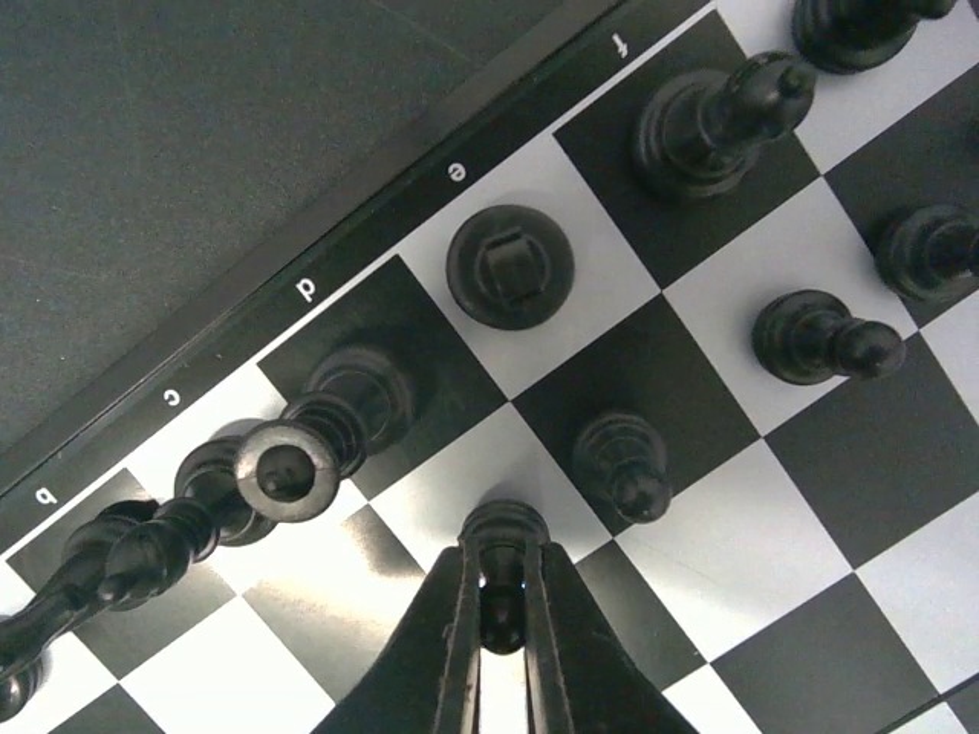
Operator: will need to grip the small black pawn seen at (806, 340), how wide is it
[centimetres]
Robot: It measures about 1.3cm.
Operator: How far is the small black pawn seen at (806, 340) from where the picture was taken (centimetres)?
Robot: I'd say 9.1cm.
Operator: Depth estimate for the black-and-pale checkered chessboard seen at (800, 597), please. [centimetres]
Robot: 10.9cm from the camera.
